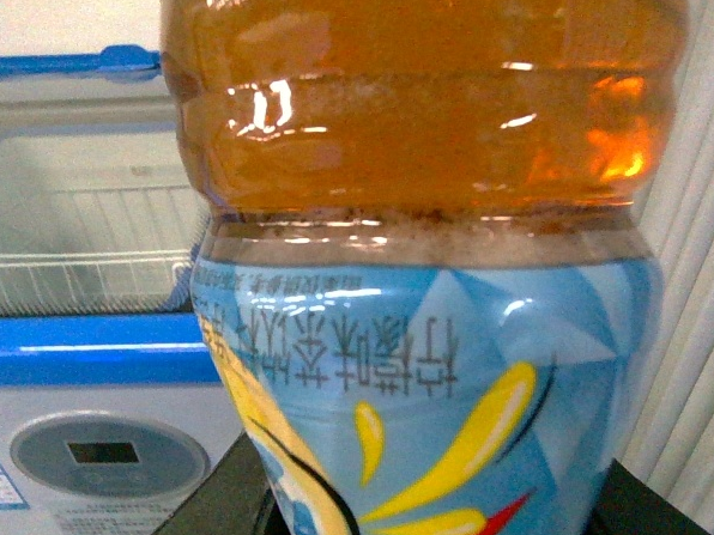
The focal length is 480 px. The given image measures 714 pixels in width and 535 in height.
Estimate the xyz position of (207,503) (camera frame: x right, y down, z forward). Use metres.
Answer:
(-0.019, 0.031, 0.062)

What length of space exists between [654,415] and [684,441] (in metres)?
0.042

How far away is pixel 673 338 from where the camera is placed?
48.5 cm

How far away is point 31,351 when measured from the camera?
0.252 meters

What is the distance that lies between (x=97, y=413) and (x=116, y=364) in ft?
0.142

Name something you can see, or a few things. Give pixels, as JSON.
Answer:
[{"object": "drink", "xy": [419, 273]}]

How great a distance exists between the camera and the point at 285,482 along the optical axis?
0.208ft

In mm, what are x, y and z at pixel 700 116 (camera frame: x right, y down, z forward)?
(323, -142, 443)

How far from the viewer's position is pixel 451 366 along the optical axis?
54 mm

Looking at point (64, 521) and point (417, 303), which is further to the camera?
point (64, 521)

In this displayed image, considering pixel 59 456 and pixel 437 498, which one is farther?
pixel 59 456

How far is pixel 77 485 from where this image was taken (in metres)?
0.311

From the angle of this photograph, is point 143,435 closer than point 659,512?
No

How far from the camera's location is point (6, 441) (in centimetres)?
28.6

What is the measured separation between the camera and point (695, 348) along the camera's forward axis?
458 mm

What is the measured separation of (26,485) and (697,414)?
0.575m

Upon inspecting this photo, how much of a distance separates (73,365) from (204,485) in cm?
23.1

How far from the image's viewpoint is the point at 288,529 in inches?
2.81
